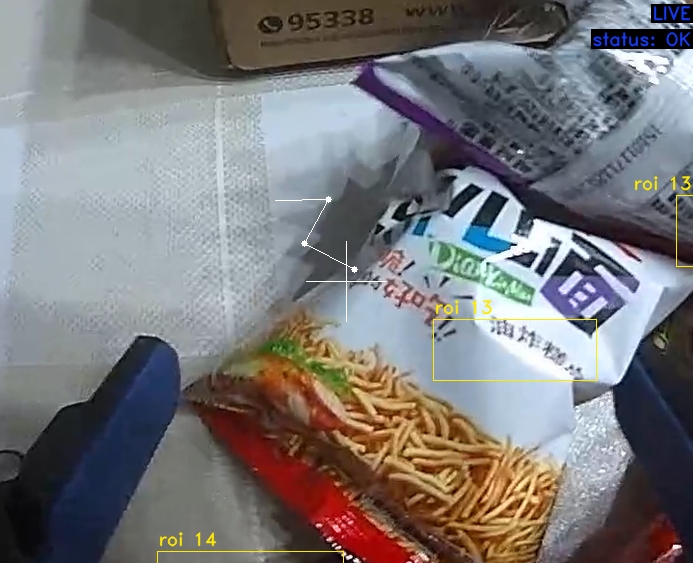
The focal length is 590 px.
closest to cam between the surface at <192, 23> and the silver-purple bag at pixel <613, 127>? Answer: The silver-purple bag at pixel <613, 127>.
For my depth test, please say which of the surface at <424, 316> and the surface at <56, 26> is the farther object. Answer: The surface at <56, 26>.
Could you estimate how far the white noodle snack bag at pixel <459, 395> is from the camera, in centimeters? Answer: 11.0 centimetres.
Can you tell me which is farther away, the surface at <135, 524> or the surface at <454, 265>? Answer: The surface at <135, 524>.
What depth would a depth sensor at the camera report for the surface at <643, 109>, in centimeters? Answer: 9.7 centimetres.
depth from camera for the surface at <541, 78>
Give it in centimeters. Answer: 10.1 centimetres.
